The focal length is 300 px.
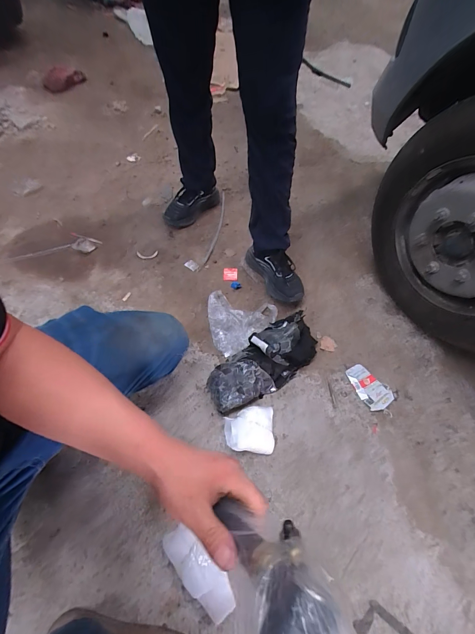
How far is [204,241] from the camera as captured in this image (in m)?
1.067

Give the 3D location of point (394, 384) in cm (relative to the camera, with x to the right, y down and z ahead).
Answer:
(44.2, 19.0, 84.5)

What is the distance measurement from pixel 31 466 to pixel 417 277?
3.238 feet

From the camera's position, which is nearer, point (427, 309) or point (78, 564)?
point (78, 564)

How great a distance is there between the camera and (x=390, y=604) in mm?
600

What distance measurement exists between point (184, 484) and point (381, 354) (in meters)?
0.778

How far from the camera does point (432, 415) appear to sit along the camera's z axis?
0.808m

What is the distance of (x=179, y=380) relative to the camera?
79.5 centimetres

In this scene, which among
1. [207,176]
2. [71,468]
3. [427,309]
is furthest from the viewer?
[207,176]

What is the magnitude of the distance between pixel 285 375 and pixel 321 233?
0.622 meters

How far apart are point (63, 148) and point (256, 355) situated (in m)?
1.179

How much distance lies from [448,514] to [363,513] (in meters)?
0.206

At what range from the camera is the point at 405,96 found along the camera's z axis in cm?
77.7

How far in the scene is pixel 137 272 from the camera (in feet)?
3.229

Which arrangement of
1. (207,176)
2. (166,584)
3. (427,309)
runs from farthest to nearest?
1. (207,176)
2. (427,309)
3. (166,584)

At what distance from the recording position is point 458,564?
2.118 feet

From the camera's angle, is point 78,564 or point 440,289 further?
point 440,289

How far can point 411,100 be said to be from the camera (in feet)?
2.710

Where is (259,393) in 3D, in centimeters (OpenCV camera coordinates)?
(5.5, 19.3, 75.7)

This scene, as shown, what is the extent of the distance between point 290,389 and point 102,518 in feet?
1.681

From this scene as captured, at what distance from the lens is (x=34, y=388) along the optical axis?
0.314m

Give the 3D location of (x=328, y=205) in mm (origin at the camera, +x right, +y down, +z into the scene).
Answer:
(376, -462, 1242)
